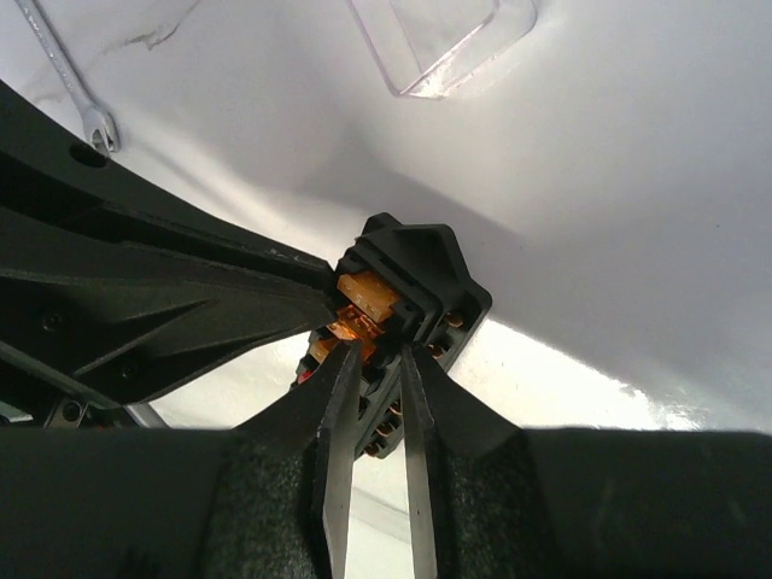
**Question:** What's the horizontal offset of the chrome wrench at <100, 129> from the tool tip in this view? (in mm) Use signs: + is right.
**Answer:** -174

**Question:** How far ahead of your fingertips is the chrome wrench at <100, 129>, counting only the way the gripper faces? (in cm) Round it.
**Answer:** 18

